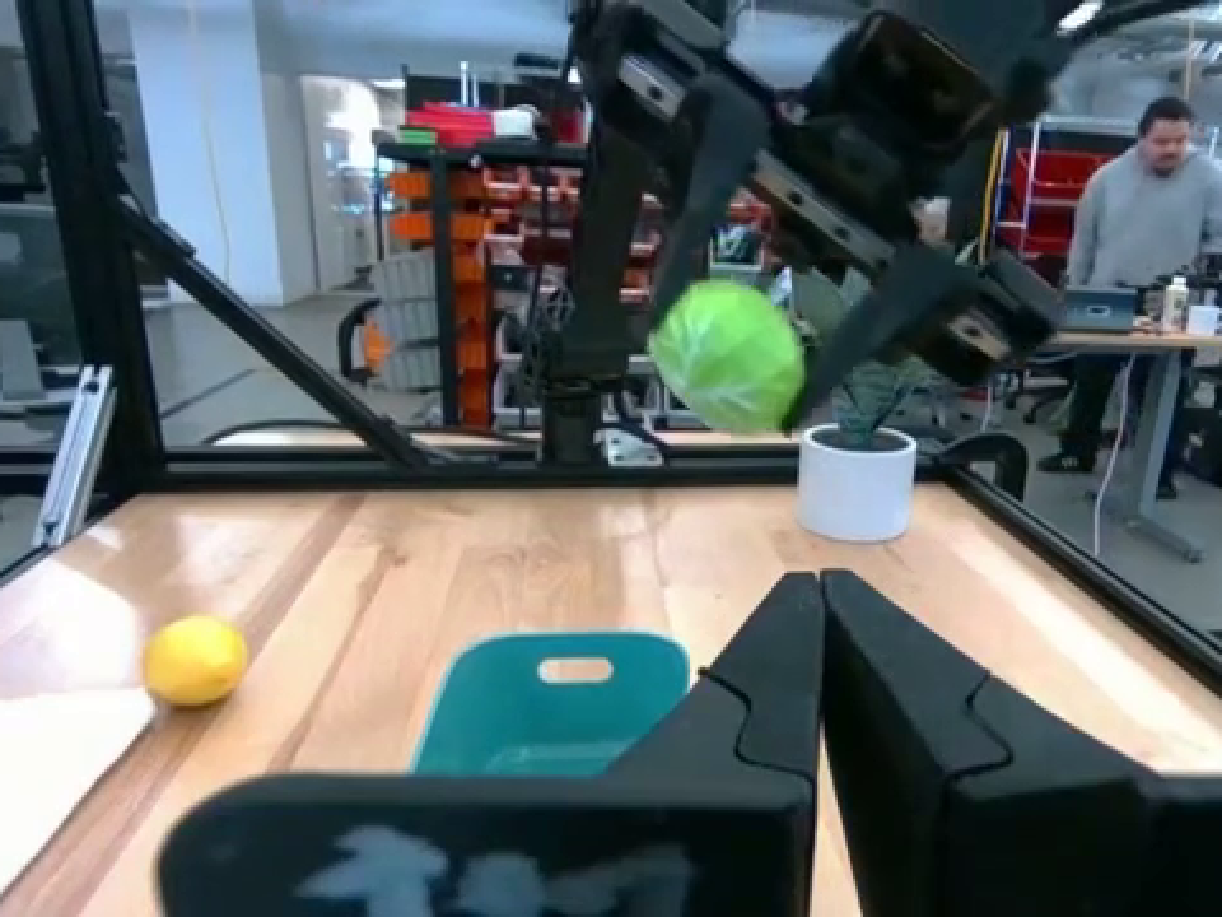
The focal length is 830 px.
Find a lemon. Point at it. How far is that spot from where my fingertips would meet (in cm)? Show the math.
Where the fingertips would meet: at (813, 601), depth ≈ 10.9 cm
Lemon: at (197, 653), depth ≈ 39.5 cm
Forward = object depth - fingertip depth = 39.5 - 10.9 = 28.6 cm
Right of the fingertips ≈ -27.0 cm
Down from the fingertips ≈ 7.5 cm
Total distance = √(forward² + right² + down²) = √(28.6² + (-27.0)² + 7.5²) = 40.0 cm
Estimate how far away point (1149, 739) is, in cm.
41.8
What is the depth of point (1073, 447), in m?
3.512
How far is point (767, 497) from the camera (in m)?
0.736
